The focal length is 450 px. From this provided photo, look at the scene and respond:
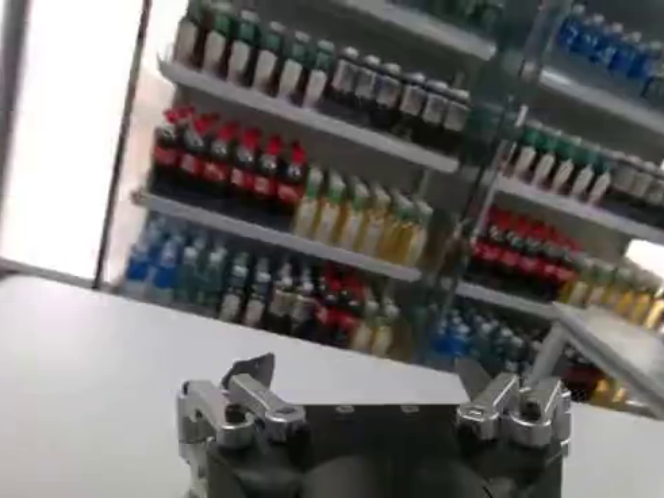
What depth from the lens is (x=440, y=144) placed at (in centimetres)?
138.7

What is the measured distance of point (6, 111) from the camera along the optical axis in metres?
1.680

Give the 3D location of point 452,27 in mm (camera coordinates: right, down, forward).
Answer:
(341, -625, 1255)

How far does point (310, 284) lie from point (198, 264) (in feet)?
1.115

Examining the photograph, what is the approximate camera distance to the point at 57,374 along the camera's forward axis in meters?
0.414

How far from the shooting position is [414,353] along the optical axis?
1395 mm

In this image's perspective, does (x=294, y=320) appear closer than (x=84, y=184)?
Yes

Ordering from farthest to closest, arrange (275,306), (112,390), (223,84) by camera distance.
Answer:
(275,306) > (223,84) > (112,390)

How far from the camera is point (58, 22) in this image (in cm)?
163.5

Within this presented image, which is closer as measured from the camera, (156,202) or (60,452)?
(60,452)

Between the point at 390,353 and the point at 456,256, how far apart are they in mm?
406

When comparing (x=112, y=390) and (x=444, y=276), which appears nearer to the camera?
(x=112, y=390)

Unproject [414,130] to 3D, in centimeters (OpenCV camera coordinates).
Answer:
(25.5, -36.4, 137.1)

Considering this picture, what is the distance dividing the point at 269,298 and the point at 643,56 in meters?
1.378

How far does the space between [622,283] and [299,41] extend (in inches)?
52.15

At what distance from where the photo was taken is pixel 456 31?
1252 millimetres

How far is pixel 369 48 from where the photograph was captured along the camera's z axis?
1492 millimetres

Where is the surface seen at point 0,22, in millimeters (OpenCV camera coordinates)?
(-1178, -806, 1616)

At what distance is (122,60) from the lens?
5.516 feet

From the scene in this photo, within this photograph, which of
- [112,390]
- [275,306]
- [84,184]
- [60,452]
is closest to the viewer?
[60,452]

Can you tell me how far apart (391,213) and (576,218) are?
2.890ft

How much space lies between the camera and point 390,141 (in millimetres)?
1291

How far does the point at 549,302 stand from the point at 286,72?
1.106 meters
